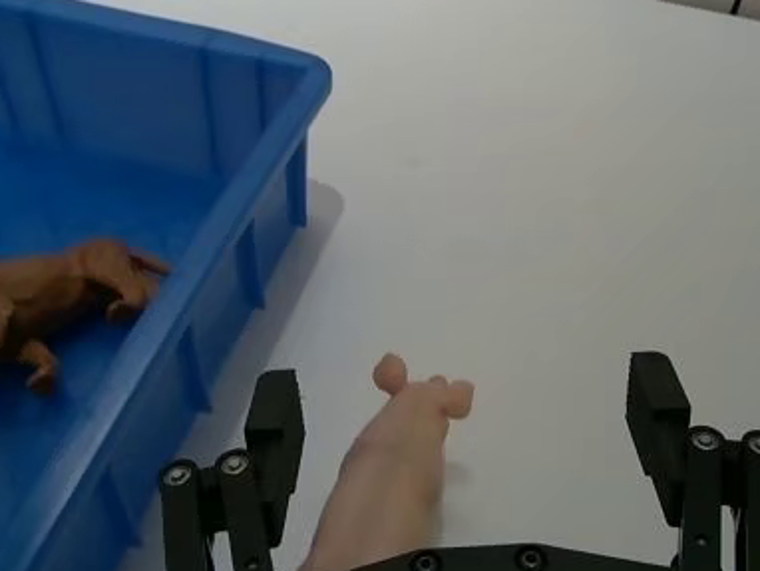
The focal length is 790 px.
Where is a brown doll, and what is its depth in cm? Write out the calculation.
Pixel: (386, 496)
Opposite edges: (341, 466), (438, 504)
Size in pixels = √((438 - 341)² + (504 - 466)²) = 104 px
Actual size ≈ 2.7 cm
Depth = focal length × actual size / size in pixels = 790 × 2.7 / 104 = 20.5 cm
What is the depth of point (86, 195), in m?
0.329
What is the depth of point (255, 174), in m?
0.250
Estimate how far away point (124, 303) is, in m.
0.268
